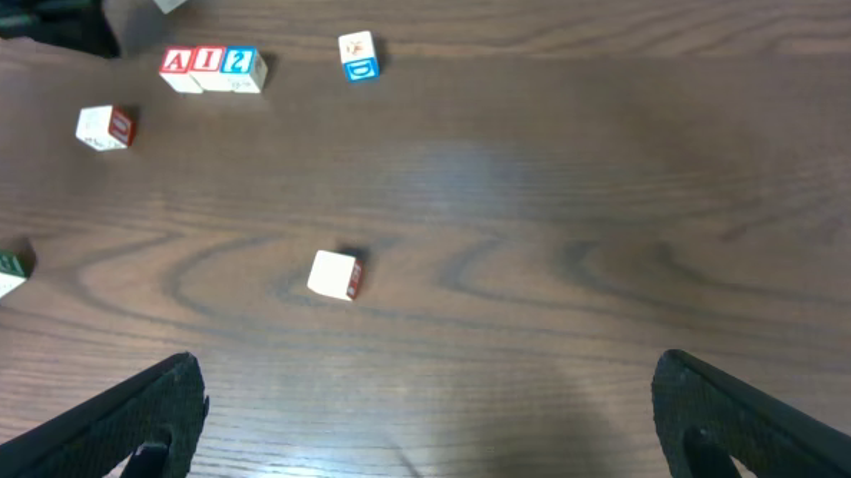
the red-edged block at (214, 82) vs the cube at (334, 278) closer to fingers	cube
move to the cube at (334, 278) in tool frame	left 0.067 m, down 0.116 m, forward 0.229 m
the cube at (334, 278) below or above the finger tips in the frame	above
